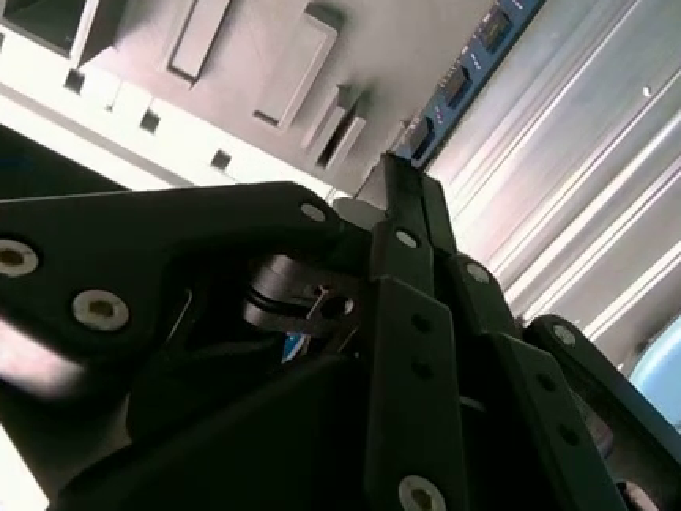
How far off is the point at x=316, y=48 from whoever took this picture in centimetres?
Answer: 27.4 cm.
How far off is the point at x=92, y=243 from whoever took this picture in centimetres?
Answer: 8.2 cm.
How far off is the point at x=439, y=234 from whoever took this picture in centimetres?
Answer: 14.1 cm.
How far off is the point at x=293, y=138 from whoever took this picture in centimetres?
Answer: 30.8 cm.
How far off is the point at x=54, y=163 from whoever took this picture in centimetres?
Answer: 120.5 cm.
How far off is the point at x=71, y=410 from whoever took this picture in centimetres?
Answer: 7.3 cm.
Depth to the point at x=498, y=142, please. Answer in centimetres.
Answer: 30.9 cm.
